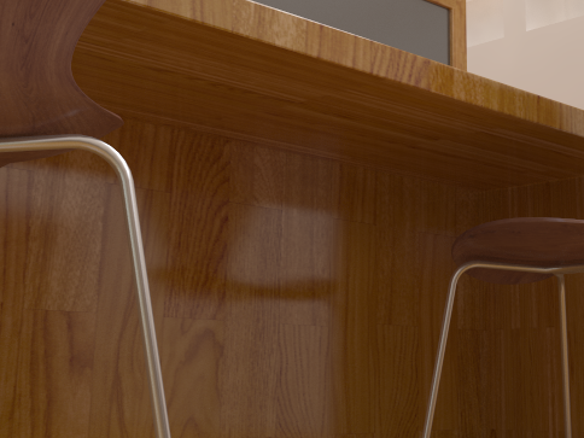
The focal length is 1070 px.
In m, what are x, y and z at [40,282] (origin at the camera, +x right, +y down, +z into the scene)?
(-0.35, 0.09, 1.58)

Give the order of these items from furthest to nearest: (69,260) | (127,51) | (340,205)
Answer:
(340,205), (69,260), (127,51)

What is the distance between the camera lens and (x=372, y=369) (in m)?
2.00

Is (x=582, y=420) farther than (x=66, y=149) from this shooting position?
Yes

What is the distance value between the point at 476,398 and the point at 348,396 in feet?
1.18

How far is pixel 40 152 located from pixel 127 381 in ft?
2.38

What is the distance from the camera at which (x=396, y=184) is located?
2091 mm

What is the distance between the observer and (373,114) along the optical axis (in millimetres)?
1624

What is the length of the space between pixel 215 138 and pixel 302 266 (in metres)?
0.28

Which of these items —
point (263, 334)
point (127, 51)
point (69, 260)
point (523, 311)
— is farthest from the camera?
point (523, 311)

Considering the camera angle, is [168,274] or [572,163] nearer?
[168,274]

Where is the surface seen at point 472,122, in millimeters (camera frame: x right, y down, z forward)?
(283, -151, 1660)

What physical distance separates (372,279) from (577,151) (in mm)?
453

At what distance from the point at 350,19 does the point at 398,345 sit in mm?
648

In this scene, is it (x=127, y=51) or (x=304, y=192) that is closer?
(x=127, y=51)

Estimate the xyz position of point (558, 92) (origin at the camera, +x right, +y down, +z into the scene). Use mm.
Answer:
(775, -367, 3050)

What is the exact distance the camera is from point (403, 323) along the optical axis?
6.77 ft

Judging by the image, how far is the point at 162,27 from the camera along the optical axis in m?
1.25

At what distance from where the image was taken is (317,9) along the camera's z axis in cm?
206

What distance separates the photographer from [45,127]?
0.93 metres

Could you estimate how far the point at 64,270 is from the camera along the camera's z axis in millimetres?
1603

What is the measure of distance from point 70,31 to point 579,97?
91.3 inches

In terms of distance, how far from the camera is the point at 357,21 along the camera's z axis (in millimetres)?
2133
